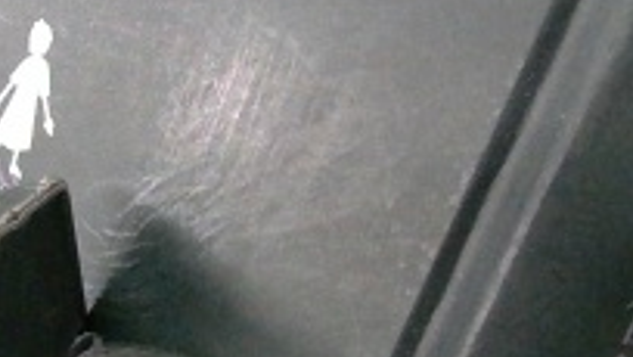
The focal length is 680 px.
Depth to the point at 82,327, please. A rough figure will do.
approximately 84 millimetres
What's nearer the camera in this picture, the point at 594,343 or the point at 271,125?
the point at 594,343
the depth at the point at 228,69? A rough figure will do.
approximately 91 millimetres
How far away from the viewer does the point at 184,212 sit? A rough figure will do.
approximately 91 millimetres
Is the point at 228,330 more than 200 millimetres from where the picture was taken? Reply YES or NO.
NO
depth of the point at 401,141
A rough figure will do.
approximately 76 millimetres
